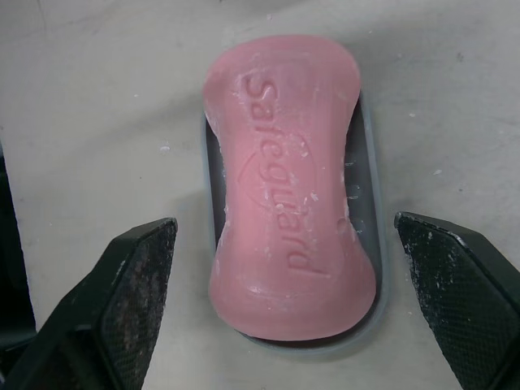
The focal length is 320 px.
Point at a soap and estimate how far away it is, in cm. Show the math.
Position in the image: (284, 220)
Opposite edges: (285, 36), (294, 340)
Span in pixels = sqrt((294 - 285)**2 + (340 - 36)**2) = 304 px
Physical span ~ 8.1 cm
Distance = focal length * physical span / span in pixels = 320 * 8.1 / 304 = 8.5 cm
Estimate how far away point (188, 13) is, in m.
0.134
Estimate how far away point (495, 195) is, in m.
0.103
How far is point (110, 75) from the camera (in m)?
0.138
